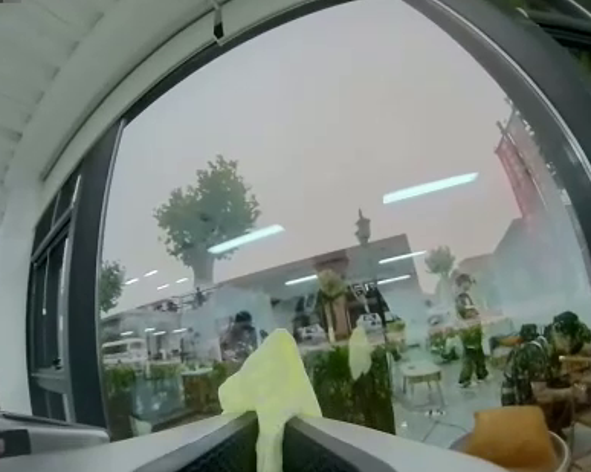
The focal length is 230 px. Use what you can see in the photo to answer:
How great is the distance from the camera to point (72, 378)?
1.636ft

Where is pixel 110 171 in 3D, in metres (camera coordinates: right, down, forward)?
(-0.929, -0.385, 1.009)

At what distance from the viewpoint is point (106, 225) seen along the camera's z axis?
0.894m

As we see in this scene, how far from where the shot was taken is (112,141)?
106.6 cm

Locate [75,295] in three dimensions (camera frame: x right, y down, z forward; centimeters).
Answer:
(-84.9, 17.8, 65.0)

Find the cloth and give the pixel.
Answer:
[266,379]

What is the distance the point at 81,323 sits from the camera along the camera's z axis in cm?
62.8

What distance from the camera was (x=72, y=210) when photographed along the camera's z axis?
2.648ft

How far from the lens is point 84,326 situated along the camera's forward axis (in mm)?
634

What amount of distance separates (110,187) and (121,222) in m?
0.245

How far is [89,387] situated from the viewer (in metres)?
0.536

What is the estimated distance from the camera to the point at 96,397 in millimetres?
541
